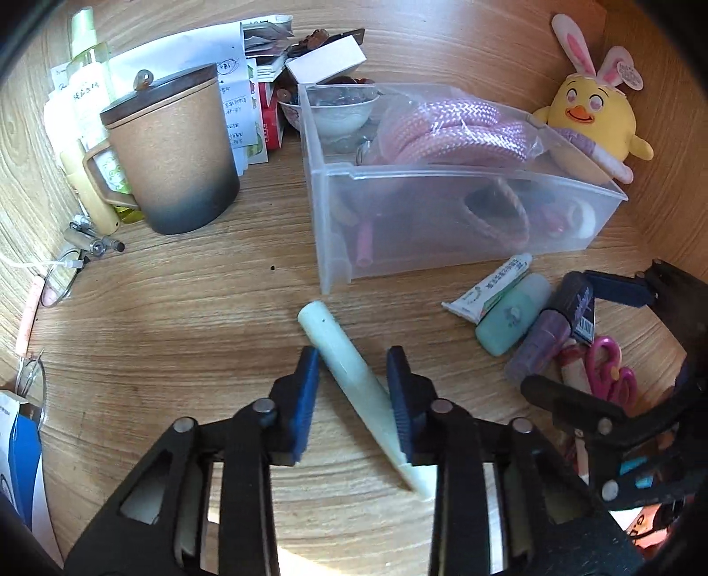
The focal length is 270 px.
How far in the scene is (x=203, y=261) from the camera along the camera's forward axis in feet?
0.535

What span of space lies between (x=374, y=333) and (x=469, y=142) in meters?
0.101

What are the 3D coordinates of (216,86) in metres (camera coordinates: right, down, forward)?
(-0.091, -0.132, 0.125)

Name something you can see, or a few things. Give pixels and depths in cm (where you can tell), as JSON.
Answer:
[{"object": "pale green tapered tube", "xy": [349, 377], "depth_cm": 11.2}, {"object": "lidded brown ceramic mug", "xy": [177, 155], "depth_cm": 12.8}, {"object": "clear plastic drawer bin", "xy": [443, 212]}]

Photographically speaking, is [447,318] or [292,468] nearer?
[292,468]

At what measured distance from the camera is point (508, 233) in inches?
5.87

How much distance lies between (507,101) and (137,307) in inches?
20.11

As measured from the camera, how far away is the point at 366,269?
0.150 metres

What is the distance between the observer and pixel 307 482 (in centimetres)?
9.4

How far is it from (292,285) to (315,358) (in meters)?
0.060

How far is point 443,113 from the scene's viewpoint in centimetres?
8.0

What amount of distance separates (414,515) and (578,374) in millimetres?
115

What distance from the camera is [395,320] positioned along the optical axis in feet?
0.476

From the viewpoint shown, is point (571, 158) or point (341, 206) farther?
point (571, 158)

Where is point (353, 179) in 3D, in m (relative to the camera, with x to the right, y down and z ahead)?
(0.000, -0.040, 0.095)

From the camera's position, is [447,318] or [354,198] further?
[447,318]

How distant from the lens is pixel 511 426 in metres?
0.065

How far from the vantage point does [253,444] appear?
0.060m
